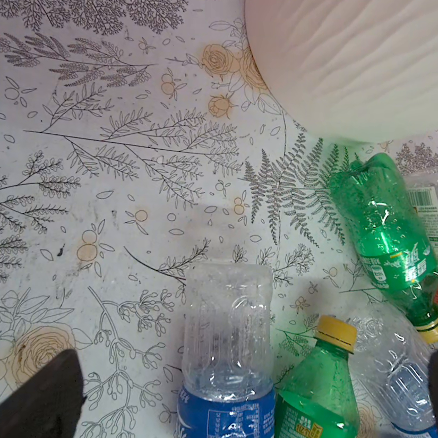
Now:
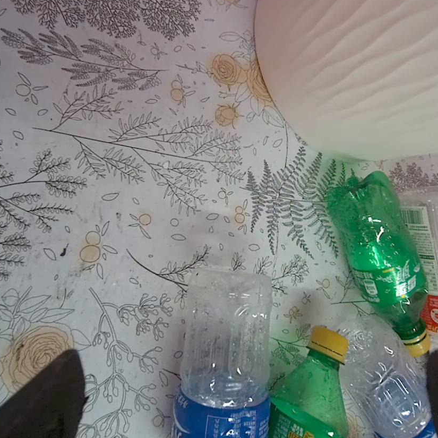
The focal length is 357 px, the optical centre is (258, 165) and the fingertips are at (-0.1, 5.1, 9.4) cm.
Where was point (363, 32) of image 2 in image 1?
[348, 5]
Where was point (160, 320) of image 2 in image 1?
[161, 316]
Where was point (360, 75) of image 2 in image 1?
[349, 52]
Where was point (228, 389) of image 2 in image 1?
[228, 382]
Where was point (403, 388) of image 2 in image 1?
[417, 376]
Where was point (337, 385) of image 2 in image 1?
[348, 375]
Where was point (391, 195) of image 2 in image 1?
[395, 177]
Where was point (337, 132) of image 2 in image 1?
[333, 114]
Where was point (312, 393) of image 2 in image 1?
[324, 384]
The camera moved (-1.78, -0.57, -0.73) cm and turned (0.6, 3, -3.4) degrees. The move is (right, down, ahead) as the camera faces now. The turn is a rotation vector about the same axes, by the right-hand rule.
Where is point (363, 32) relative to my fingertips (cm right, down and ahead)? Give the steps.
Same point in image 1: (348, 5)
Lens distortion: small
With the camera's turn undone = (348, 5) rotated by (-0.6, -3, 3.4) degrees = (337, 16)
Disparity in x = 337 - 363 = -26 px
Pixels from centre = 337 - 258 = 79 px
Depth = (focal length · move right - pixels from centre · move ahead) / disparity = (357 · (-1.78) - 79 · (-0.73)) / (-26) = (-635.46 - (-57.67)) / (-26) = -577.79 / (-26) = 22.2 cm
Right of the camera ≈ 6.6 cm
Down from the camera ≈ -7.8 cm
From the fingertips = (right, down, depth) - fingertips = (6.6, -7.8, 22.2) - (-0.1, 5.1, 9.4) = (6.7, -12.9, 12.8) cm
Would closing now pinch that exact spot? no
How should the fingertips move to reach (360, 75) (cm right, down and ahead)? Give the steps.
Same point in image 1: (349, 52)
Lens distortion: small
With the camera's turn undone = (349, 52) rotated by (-0.6, -3, 3.4) degrees = (335, 62)
Disparity in x = 335 - 360 = -25 px
Pixels from centre = 335 - 258 = 77 px
Depth = (focal length · move right - pixels from centre · move ahead) / disparity = (357 · (-1.78) - 77 · (-0.73)) / (-25) = (-635.46 - (-56.21)) / (-25) = -579.25 / (-25) = 23.2 cm
Right of the camera ≈ 6.6 cm
Down from the camera ≈ -5.5 cm
From the fingertips = (right, down, depth) - fingertips = (6.6, -5.5, 23.2) - (-0.1, 5.1, 9.4) = (6.7, -10.6, 13.8) cm
Would closing now pinch that exact spot? no
